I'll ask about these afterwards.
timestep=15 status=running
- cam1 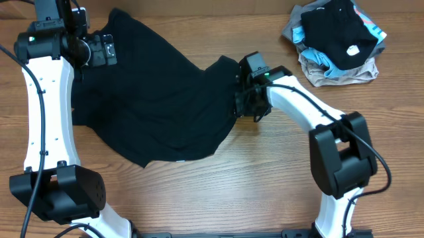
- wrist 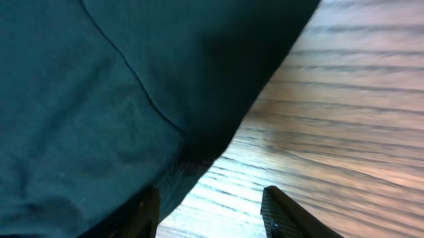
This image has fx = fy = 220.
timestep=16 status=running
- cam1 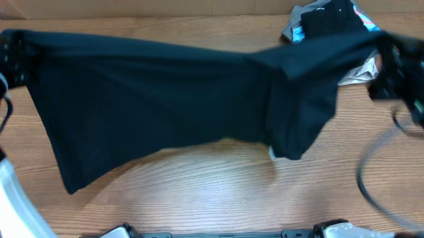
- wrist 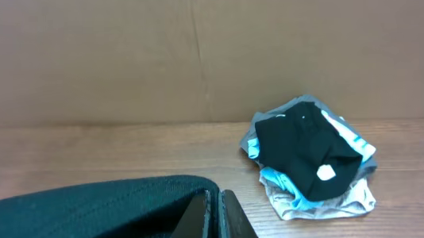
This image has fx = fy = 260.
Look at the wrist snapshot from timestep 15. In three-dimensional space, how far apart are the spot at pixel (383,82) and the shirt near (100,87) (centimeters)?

Approximately 14.5 cm.

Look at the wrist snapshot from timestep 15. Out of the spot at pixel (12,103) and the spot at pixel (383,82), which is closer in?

The nearer one is the spot at pixel (383,82).

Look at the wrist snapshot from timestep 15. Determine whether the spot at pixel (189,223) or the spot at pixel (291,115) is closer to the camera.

The spot at pixel (291,115), by the look of it.

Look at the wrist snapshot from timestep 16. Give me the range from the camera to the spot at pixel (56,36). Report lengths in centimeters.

It's about 56.9 cm away.

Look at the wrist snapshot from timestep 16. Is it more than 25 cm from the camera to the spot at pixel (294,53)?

Yes

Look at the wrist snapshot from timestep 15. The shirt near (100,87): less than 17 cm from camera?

Yes

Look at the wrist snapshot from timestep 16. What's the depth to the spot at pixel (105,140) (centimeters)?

The spot at pixel (105,140) sits about 81.6 cm away.

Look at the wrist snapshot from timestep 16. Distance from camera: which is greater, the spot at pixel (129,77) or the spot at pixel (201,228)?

The more distant is the spot at pixel (129,77).

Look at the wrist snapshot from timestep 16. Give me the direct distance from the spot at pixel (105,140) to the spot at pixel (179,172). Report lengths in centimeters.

That's roughly 28.0 cm.

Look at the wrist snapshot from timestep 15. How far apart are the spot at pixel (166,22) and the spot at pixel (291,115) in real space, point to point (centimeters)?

About 7.8 cm apart.

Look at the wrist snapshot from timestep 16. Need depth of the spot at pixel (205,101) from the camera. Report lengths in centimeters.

Its depth is about 72.7 cm.

